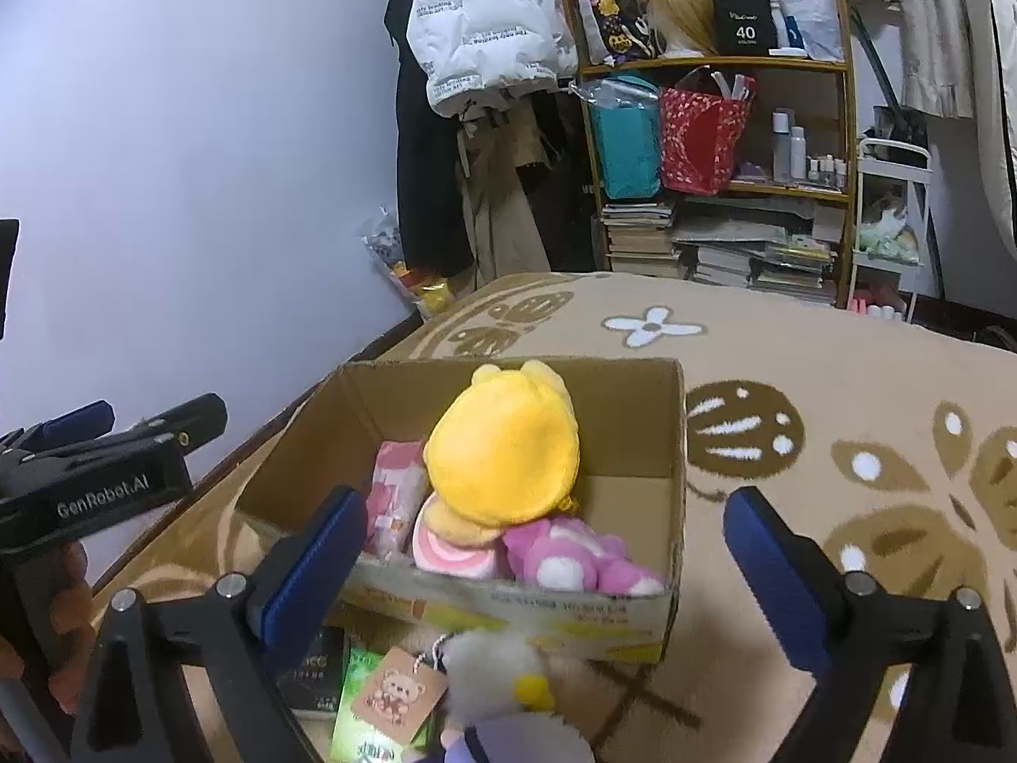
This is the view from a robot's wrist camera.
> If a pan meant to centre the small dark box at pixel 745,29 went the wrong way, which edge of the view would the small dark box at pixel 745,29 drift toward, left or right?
right
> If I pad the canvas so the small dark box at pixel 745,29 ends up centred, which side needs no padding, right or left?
left
